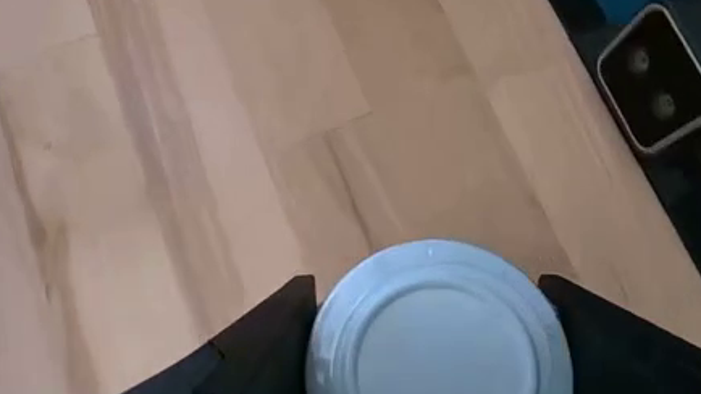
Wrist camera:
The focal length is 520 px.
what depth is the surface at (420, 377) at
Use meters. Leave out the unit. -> 0.077
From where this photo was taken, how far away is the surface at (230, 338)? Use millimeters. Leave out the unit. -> 77
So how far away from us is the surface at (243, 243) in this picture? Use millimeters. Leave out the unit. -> 199
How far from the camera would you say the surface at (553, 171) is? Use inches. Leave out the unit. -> 7.9
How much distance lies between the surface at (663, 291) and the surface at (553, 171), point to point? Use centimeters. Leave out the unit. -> 6.0
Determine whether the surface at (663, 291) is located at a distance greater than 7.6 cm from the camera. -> yes
